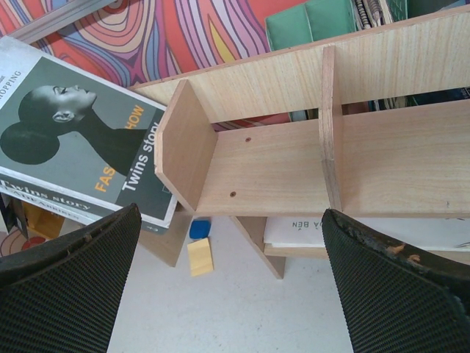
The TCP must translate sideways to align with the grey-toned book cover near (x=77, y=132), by 19 cm left.
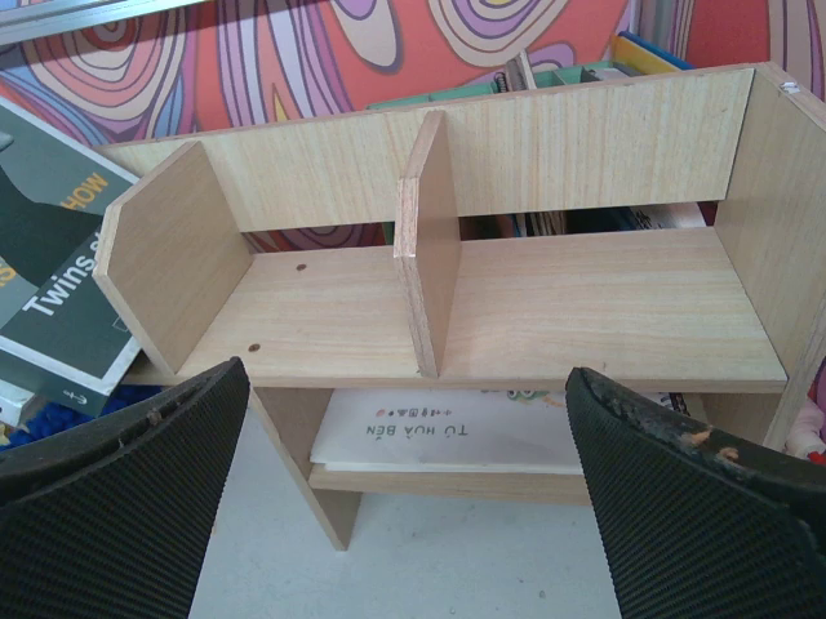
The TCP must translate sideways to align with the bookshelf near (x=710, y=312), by 18 cm right.
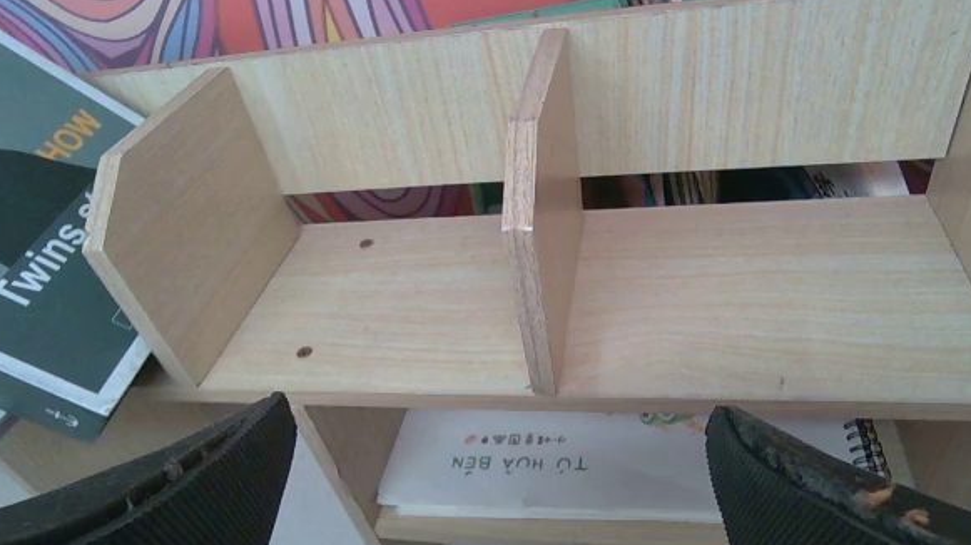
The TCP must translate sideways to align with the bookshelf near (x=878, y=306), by 17 cm right.
